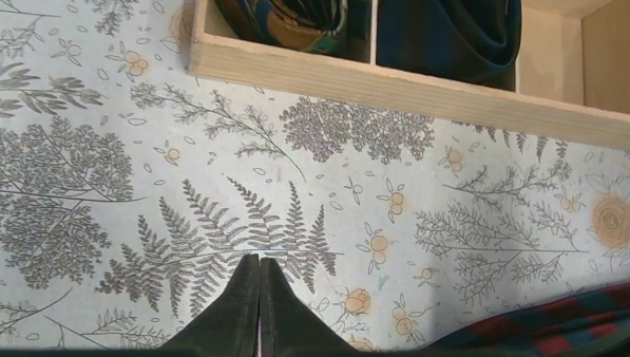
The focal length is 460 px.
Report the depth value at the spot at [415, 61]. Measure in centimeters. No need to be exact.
32
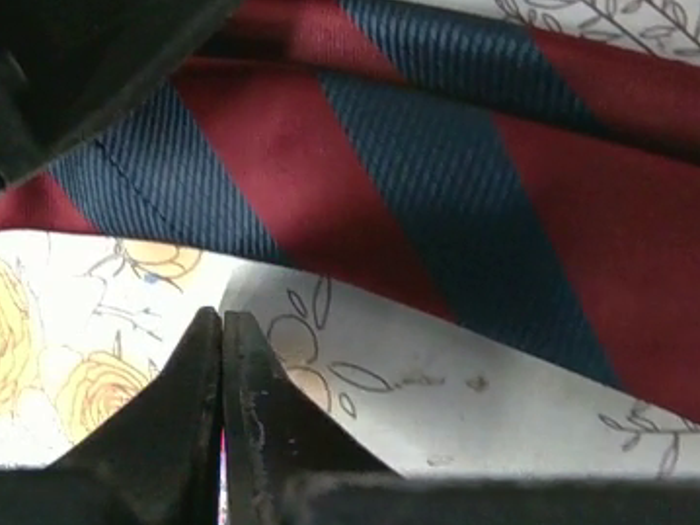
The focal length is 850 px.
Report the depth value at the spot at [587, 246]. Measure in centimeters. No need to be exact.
12
